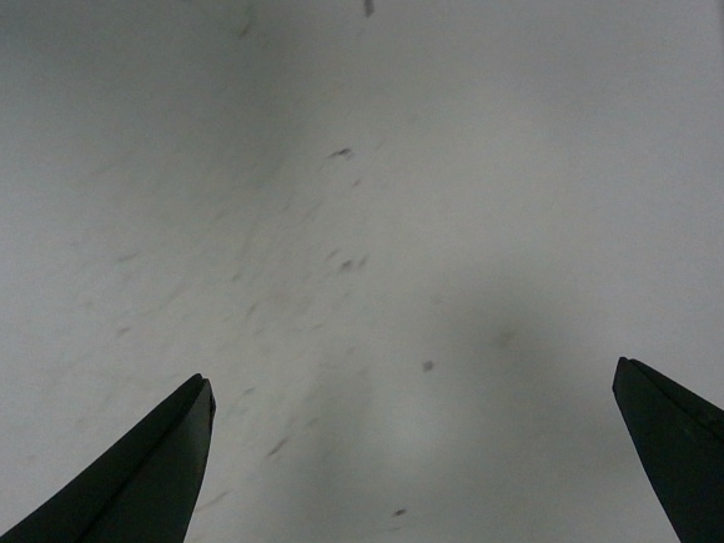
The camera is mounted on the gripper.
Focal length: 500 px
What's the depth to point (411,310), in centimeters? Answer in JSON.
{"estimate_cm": 22.6}
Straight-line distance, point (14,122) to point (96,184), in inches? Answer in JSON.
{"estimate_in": 1.4}
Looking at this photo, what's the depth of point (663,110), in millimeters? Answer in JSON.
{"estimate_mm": 276}
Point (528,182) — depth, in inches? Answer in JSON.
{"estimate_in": 9.7}
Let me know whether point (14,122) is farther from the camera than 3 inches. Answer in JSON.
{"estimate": true}
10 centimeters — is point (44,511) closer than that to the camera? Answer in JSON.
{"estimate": true}
